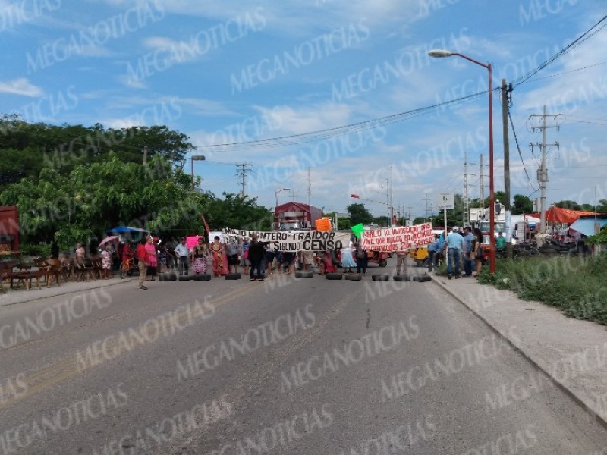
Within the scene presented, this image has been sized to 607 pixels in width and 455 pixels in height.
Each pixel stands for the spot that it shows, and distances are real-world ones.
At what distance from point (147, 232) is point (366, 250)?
10.1 meters

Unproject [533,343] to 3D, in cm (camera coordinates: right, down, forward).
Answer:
(343, 173, 870)

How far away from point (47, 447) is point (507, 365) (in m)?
5.49

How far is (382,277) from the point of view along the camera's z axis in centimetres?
2081

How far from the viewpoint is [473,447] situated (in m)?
4.77

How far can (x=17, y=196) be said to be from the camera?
27.9 m

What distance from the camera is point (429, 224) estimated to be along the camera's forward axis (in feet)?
72.2

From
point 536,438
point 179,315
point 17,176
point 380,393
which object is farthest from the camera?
point 17,176

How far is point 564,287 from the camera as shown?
43.1 feet

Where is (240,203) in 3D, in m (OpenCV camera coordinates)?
(-6.09, -2.30, 55.97)

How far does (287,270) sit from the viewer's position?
83.6 ft

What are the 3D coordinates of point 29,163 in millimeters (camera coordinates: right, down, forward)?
(-22023, -5162, 46906)

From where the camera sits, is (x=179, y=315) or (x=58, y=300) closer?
(x=179, y=315)

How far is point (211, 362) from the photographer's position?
24.7 ft

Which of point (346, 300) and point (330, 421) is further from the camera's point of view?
point (346, 300)

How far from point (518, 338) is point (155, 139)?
5927 centimetres

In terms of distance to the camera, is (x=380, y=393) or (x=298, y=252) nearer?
(x=380, y=393)

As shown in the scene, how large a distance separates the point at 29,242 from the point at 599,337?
26339 mm

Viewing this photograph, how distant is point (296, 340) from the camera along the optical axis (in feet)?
29.8

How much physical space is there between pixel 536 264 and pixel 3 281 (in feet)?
57.0

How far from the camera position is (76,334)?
32.2 feet

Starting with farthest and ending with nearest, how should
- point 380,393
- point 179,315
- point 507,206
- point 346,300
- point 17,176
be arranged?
1. point 17,176
2. point 507,206
3. point 346,300
4. point 179,315
5. point 380,393

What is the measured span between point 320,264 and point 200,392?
60.5ft
